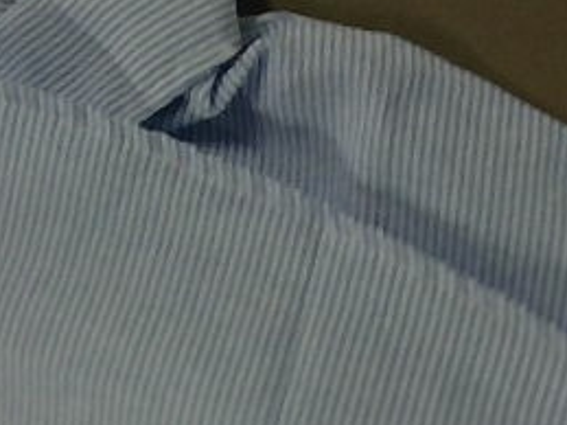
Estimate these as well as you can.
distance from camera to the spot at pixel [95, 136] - 27.4 cm.
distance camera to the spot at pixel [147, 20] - 27.4 cm.
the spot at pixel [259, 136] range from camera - 27.2 cm.
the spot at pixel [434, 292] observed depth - 25.6 cm.
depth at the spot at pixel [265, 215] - 26.6 cm.
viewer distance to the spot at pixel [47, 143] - 27.6 cm.
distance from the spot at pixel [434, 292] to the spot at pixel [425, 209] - 2.2 cm.
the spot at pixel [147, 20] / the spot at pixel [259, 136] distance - 4.4 cm.
